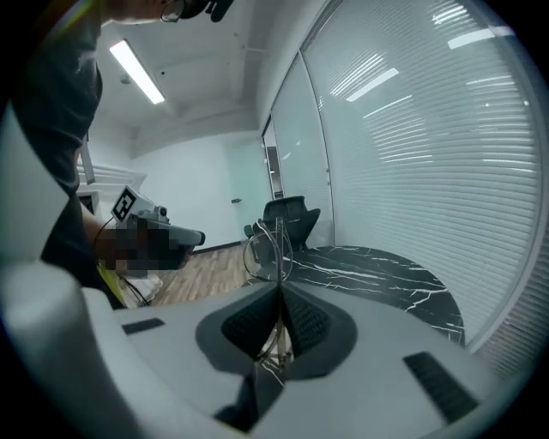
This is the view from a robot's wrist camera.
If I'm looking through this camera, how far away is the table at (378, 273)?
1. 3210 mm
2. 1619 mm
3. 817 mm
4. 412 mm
4
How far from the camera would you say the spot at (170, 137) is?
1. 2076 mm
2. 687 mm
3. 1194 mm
1
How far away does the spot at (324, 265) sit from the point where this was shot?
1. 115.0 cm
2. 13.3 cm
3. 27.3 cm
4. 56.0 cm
4
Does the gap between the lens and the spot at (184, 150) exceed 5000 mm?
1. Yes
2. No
2
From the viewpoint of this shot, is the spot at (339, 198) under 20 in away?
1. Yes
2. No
2
